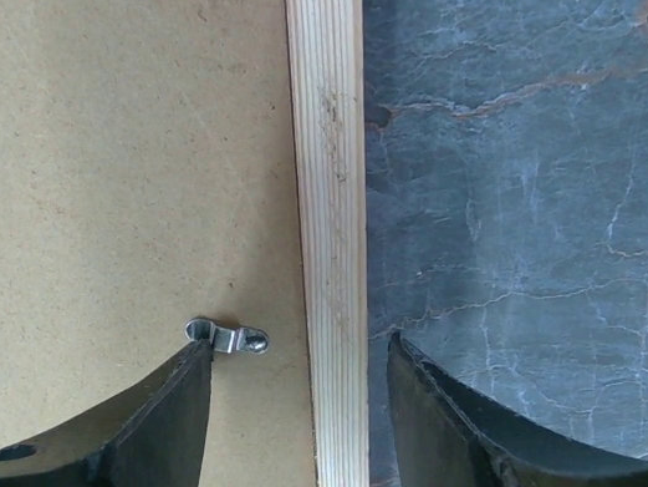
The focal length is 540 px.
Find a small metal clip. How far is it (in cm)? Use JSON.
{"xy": [231, 340], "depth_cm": 16.2}
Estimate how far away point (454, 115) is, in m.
0.135
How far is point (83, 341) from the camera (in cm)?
16.1
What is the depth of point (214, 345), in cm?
16.4
